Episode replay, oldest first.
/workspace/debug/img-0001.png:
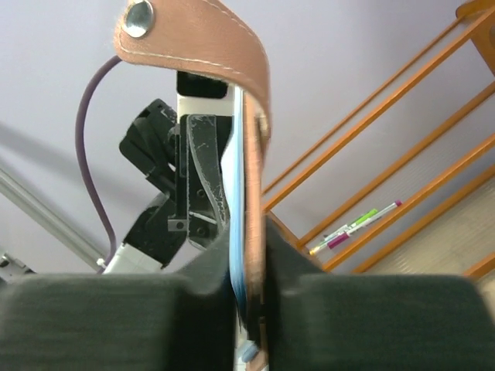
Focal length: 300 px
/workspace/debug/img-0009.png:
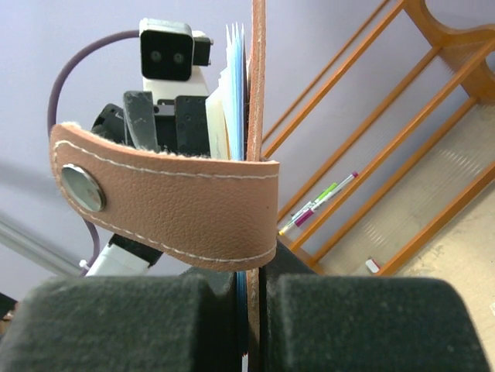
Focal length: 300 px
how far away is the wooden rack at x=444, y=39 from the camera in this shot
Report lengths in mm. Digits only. 530
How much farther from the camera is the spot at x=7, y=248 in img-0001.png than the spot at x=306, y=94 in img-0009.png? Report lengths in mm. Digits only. 319
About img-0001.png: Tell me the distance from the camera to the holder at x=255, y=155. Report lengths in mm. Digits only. 93
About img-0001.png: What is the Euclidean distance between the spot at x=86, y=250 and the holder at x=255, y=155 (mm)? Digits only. 670
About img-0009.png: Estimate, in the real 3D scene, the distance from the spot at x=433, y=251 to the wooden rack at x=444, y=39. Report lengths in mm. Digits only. 371
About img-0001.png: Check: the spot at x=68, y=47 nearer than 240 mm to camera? no
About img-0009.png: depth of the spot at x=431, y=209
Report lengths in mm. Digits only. 538
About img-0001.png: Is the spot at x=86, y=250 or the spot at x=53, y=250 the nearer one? spot at x=86, y=250
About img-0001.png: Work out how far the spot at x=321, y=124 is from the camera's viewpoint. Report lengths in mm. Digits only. 629
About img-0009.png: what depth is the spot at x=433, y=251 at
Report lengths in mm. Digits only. 484
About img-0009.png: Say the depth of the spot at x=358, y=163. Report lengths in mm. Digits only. 596
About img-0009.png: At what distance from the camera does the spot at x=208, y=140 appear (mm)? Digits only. 242
